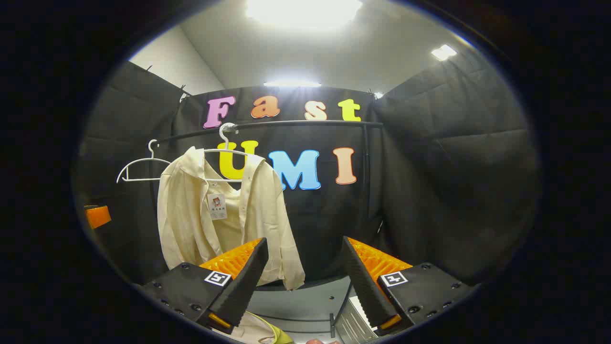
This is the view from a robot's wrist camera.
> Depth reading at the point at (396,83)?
220.8 centimeters
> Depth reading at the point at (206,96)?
96.1 centimeters
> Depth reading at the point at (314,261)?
105.2 centimeters
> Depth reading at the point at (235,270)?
7.5 centimeters
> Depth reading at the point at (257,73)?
204.2 centimeters
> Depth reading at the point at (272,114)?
105.7 centimeters
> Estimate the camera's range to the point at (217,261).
8.4 centimeters
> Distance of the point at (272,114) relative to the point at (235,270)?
117.0 centimeters
